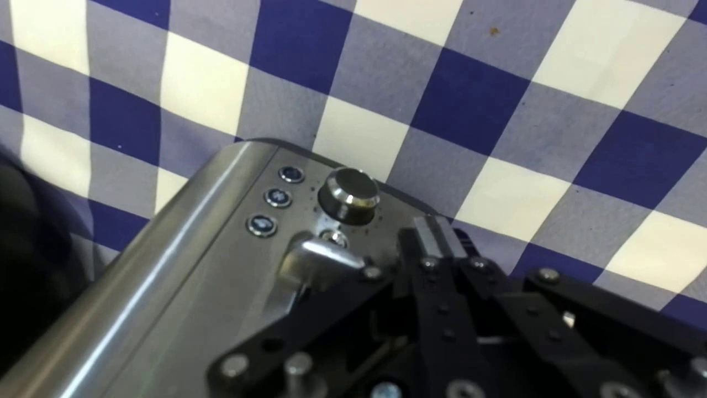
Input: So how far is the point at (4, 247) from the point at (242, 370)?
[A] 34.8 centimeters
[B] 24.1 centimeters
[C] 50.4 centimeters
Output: [B] 24.1 centimeters
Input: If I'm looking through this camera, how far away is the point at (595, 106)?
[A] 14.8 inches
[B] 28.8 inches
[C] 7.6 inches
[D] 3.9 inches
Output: [C] 7.6 inches
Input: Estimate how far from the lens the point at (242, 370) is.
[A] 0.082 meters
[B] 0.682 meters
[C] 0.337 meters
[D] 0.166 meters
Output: [A] 0.082 meters
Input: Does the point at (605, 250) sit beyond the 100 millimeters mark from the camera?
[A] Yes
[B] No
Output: [A] Yes
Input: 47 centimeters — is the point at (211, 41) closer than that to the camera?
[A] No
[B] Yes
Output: [B] Yes
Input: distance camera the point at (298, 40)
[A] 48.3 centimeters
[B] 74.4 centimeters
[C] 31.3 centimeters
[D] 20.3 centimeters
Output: [D] 20.3 centimeters
